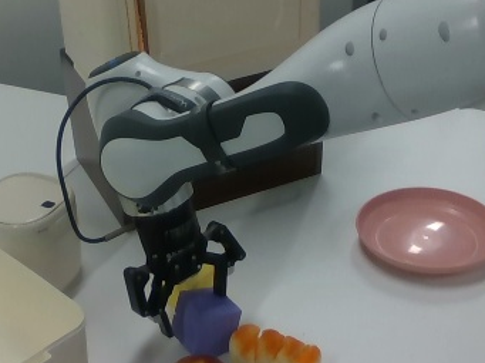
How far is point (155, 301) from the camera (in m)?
1.06
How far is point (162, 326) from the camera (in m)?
1.06
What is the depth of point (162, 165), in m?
0.83
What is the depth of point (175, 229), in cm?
100.7
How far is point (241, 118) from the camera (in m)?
0.77
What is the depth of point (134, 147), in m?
0.83
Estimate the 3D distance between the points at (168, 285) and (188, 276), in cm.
3.2
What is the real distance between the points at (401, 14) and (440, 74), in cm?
5.9
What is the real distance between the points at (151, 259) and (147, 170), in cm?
22.5
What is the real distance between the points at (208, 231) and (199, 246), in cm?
2.6
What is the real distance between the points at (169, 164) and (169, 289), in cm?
26.3
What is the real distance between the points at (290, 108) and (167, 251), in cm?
32.5
